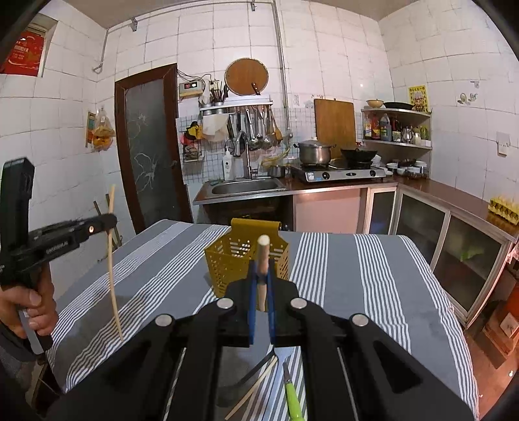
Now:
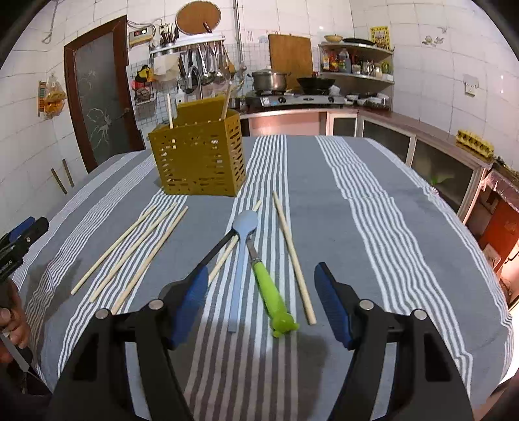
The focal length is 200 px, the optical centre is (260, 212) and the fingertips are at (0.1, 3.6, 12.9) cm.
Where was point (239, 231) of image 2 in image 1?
[278, 355]
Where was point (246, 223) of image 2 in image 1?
[284, 351]
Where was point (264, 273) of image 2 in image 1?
[292, 393]
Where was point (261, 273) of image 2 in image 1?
[290, 393]
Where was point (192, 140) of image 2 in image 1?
[243, 264]
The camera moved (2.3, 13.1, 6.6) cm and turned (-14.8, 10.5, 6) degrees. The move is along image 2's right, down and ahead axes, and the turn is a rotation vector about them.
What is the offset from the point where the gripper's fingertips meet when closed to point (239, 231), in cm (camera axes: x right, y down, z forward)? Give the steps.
Match in image 1: (278, 355)
Lens distortion: too large to triangulate
Depth by eye ≈ 24.4 cm
Right of the camera = (x − centre x) × depth / focal length = (239 − 260) × 24.4 / 200 = -2.6 cm
Down from the camera = (y − centre y) × depth / focal length = (231 − 212) × 24.4 / 200 = 2.3 cm
From the fingertips = (right, down, depth) − fingertips = (-2.6, 2.3, 24.4) − (0.1, 3.6, 12.9) = (-2.7, -1.3, 11.5) cm
If I closed now, would that point be between the fingertips? no
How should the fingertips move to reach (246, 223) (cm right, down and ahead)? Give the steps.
Match in image 1: (284, 351)
Lens distortion: too large to triangulate
Depth by eye ≈ 25.1 cm
Right of the camera = (x − centre x) × depth / focal length = (246 − 260) × 25.1 / 200 = -1.8 cm
Down from the camera = (y − centre y) × depth / focal length = (223 − 212) × 25.1 / 200 = 1.4 cm
From the fingertips = (right, down, depth) − fingertips = (-1.8, 1.4, 25.1) − (0.1, 3.6, 12.9) = (-1.9, -2.2, 12.2) cm
If I closed now, would that point be between the fingertips? no
